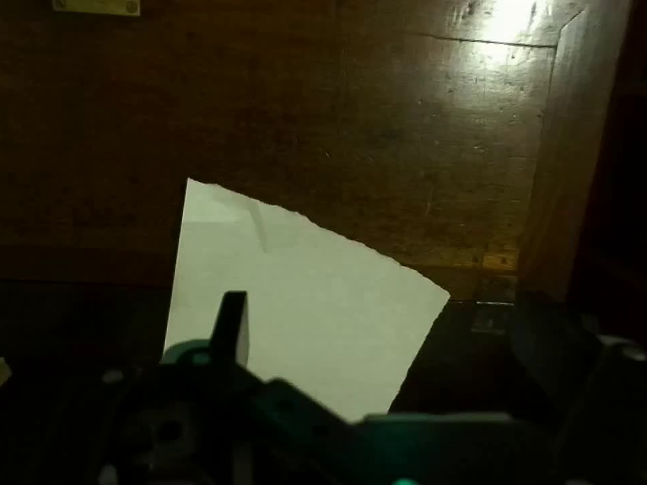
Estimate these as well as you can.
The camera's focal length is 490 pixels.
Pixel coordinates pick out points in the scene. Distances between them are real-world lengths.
need distance the spot at pixel 562,271 to the spot at pixel 300,400
Answer:
The distance of the spot at pixel 562,271 from the spot at pixel 300,400 is about 0.508 m.
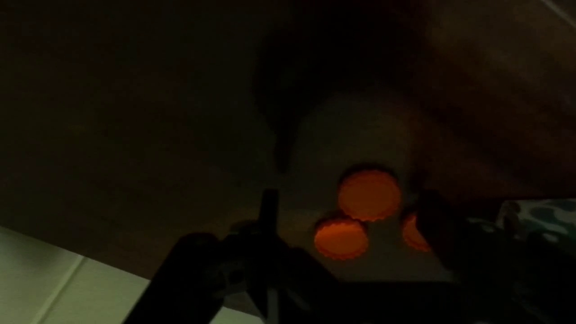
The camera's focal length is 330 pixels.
need distance the spot at pixel 349,93 to the spot at pixel 405,113
Answer:
The distance of the spot at pixel 349,93 from the spot at pixel 405,113 is about 0.026 m.
